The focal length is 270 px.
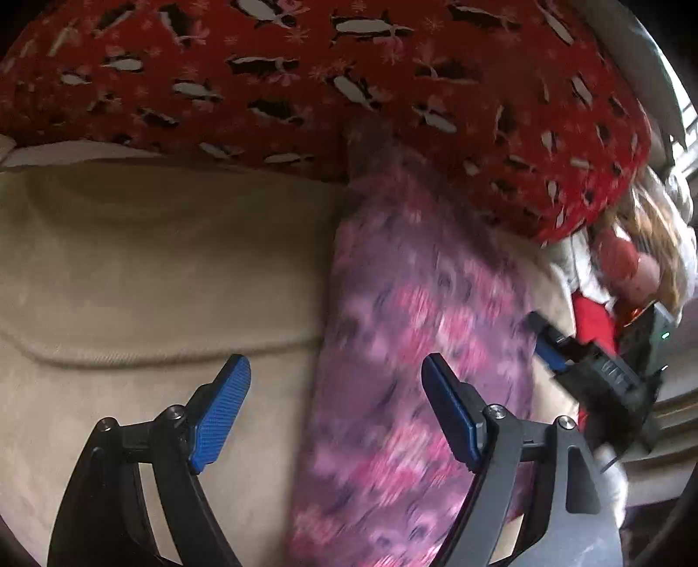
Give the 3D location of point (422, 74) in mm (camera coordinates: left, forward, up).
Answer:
(-62, 148, 160)

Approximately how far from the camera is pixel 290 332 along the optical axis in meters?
0.144

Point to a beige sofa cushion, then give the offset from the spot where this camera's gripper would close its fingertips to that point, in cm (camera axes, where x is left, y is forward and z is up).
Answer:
(152, 261), offset (10.9, -0.1, 5.0)

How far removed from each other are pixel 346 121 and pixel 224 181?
0.110m

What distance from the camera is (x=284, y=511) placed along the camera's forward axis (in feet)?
0.349

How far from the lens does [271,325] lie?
0.142 m

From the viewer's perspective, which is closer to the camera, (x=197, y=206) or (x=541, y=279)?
(x=197, y=206)

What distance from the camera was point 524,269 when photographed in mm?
274

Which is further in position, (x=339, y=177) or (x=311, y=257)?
(x=339, y=177)

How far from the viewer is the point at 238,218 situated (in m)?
0.162

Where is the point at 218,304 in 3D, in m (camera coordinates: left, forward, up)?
(0.066, 0.135, -0.009)

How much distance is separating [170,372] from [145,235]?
8.5 centimetres

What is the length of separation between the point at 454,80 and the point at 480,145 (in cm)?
7.5

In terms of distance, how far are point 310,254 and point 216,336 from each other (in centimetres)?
7.7

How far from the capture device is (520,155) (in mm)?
204

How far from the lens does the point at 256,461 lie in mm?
112

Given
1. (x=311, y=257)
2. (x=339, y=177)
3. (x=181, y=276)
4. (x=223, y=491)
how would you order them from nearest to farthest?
(x=223, y=491) < (x=181, y=276) < (x=311, y=257) < (x=339, y=177)

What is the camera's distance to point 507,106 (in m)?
0.159
